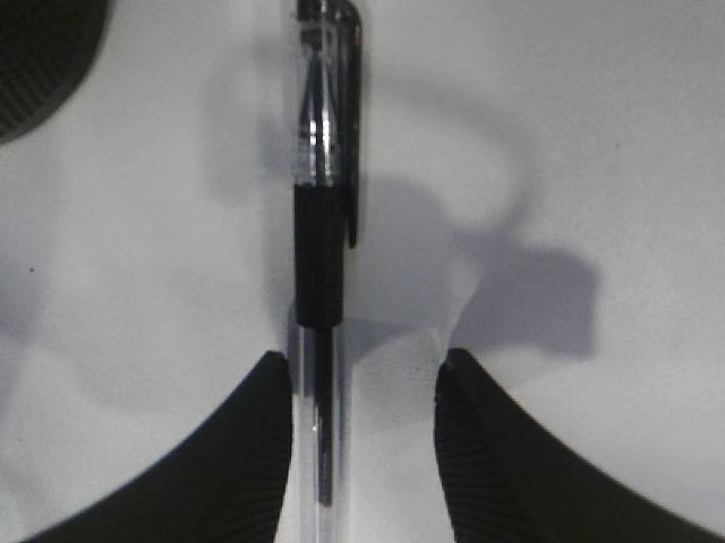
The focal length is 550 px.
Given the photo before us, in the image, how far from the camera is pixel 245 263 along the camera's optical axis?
0.123 m

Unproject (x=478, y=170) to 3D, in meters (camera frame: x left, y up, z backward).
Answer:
(-0.023, 0.016, -0.113)

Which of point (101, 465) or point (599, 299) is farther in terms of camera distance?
point (101, 465)

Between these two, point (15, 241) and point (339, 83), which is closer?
point (339, 83)

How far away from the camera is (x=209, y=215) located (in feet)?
0.396

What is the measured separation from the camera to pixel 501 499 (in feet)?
0.237

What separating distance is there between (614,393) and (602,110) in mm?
61

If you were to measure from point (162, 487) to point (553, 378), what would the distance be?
0.085 m

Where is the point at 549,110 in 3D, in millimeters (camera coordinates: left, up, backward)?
(-36, 27, -109)

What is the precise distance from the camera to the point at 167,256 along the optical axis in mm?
124

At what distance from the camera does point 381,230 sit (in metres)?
0.119

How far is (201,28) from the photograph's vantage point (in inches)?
4.37

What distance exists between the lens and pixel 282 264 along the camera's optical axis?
12.2cm

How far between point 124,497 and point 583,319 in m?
0.093

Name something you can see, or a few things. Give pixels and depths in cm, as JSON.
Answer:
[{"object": "pen", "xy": [321, 226], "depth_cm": 11.2}]

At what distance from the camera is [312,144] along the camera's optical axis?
4.30 inches

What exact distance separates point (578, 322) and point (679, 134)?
0.139 feet
